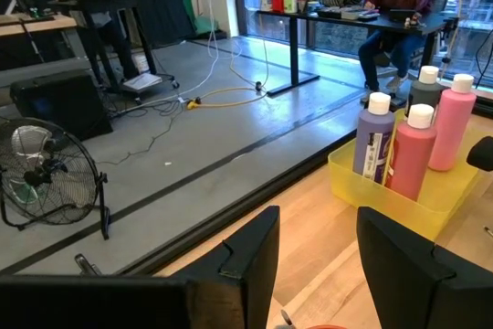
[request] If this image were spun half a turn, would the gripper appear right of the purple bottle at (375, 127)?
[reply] yes
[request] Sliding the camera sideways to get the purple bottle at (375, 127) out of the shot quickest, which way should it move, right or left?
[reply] left
